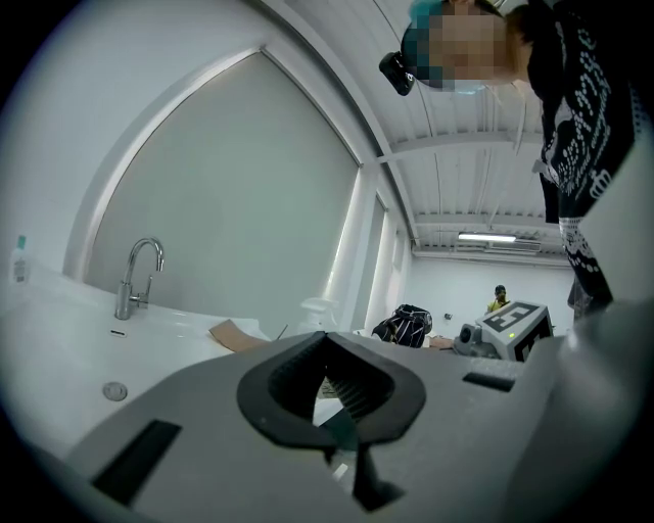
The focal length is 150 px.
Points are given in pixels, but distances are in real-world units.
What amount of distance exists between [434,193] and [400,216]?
0.770 meters

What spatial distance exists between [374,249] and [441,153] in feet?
5.542

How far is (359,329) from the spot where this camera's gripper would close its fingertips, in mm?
2245

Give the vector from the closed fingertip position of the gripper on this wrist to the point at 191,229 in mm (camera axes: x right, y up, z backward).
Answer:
(-624, 190, -449)

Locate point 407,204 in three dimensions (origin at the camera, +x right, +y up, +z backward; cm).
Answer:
(145.9, 100.1, -254.8)

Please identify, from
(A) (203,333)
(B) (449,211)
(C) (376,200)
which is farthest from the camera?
(B) (449,211)

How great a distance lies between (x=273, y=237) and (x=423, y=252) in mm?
4078

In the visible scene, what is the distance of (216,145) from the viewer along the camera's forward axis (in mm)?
569

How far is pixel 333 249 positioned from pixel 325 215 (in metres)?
0.340

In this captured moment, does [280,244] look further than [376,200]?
No

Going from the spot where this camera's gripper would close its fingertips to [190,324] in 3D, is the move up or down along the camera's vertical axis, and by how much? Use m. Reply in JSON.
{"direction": "down", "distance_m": 0.175}

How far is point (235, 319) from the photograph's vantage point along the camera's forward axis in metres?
0.571

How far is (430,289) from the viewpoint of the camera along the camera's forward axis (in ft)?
11.893

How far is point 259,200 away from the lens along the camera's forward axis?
0.823 meters

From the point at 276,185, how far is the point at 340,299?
1077mm

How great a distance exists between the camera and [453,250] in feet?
11.126

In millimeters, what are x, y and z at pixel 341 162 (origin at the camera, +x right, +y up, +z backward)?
(151, 1019, -1463)

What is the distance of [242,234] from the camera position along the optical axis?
30.27 inches

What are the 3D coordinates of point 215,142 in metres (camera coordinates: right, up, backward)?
(-0.569, 0.594, -0.562)

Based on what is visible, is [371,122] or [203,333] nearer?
[203,333]

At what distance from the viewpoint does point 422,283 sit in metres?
3.765

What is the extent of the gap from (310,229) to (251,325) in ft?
2.664

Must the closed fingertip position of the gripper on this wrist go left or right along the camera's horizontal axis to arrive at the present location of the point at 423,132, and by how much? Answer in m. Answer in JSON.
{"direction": "right", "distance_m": 1.147}

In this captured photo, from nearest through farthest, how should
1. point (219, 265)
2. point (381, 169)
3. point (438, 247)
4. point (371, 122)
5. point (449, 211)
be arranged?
point (219, 265), point (371, 122), point (381, 169), point (449, 211), point (438, 247)

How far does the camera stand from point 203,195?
22.89 inches

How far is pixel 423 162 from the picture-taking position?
71.09 inches

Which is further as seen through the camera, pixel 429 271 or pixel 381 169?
pixel 429 271
